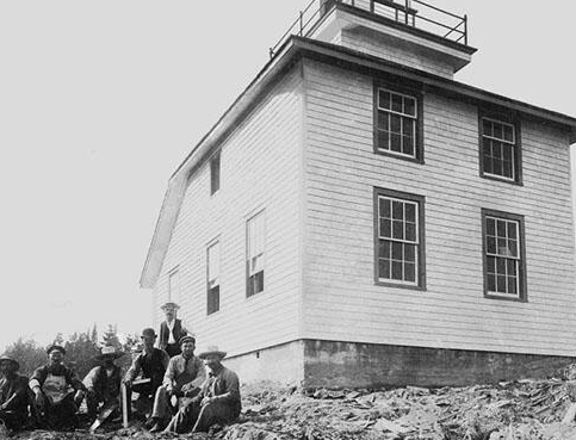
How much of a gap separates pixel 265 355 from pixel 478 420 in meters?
6.34

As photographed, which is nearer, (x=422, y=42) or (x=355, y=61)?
(x=355, y=61)

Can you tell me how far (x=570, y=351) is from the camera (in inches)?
711

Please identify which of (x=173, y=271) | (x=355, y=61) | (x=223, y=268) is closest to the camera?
(x=355, y=61)

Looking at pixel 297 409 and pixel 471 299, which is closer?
pixel 297 409

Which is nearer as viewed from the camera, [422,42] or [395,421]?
[395,421]

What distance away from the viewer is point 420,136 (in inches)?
666

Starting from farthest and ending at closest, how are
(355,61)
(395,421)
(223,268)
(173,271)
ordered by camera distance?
(173,271)
(223,268)
(355,61)
(395,421)

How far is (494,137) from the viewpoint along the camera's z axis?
59.2ft

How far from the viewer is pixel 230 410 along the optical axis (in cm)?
1129

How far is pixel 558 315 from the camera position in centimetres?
1806

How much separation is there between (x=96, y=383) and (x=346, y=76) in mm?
7799

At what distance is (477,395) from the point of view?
12.9 metres

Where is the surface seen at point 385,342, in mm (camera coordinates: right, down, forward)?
(1925, 2417, 15438)

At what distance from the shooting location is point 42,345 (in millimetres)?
40070

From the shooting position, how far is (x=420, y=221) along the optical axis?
16500mm

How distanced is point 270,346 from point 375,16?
28.2 ft

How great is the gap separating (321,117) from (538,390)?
6631mm

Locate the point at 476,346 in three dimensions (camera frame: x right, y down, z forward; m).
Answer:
(4.00, 2.68, 16.61)

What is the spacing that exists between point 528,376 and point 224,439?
30.3 ft

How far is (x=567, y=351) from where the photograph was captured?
59.0 ft

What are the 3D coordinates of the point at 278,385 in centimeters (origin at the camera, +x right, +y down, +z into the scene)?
(-18, 321, 1524)

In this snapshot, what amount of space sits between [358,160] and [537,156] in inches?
206
